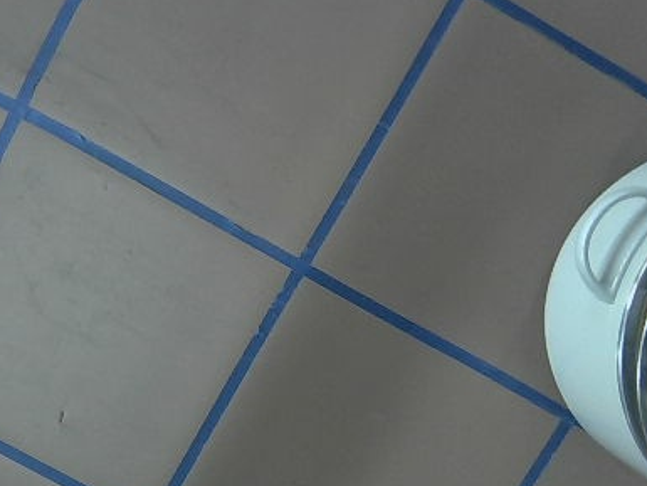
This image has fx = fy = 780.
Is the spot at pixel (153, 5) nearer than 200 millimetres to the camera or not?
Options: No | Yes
No
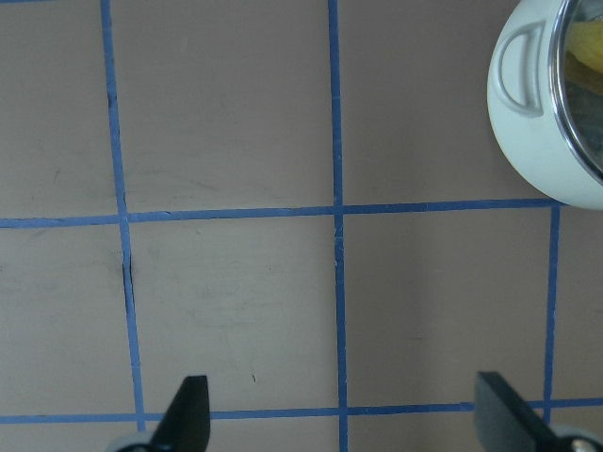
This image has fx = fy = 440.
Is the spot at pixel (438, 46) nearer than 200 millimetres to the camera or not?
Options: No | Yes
No
